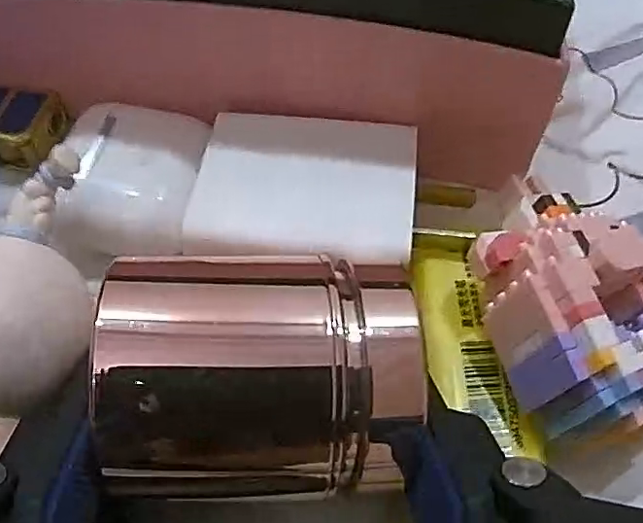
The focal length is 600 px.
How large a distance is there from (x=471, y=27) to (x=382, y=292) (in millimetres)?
61

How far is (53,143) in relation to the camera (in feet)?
0.522

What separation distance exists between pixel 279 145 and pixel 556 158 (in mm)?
81

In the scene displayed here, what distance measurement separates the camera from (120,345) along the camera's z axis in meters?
0.088

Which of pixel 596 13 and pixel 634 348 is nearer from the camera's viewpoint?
pixel 634 348

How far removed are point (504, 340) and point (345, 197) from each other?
0.149 feet

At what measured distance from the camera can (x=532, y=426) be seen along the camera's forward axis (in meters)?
0.113

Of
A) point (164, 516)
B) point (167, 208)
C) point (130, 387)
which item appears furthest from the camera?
point (167, 208)

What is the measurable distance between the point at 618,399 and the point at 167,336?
80 millimetres

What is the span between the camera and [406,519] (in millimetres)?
114

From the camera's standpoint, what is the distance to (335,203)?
0.422ft

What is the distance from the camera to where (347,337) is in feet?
0.301

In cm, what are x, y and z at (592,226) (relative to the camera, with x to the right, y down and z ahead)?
(5.9, -0.6, 12.0)

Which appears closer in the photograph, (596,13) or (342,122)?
(342,122)

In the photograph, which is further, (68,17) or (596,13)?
(596,13)

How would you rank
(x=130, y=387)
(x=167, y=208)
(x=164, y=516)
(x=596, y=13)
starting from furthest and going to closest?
1. (x=596, y=13)
2. (x=167, y=208)
3. (x=164, y=516)
4. (x=130, y=387)

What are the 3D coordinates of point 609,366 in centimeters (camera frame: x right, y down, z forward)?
(5.2, 1.9, 9.9)

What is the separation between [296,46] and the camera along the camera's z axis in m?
0.128

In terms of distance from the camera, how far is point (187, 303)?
93 mm

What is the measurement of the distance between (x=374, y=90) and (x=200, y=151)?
4.5 cm

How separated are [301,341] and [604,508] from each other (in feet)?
0.179

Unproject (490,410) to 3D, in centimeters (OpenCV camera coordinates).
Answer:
(3.4, 3.0, 11.4)

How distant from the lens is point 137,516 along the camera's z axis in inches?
4.42
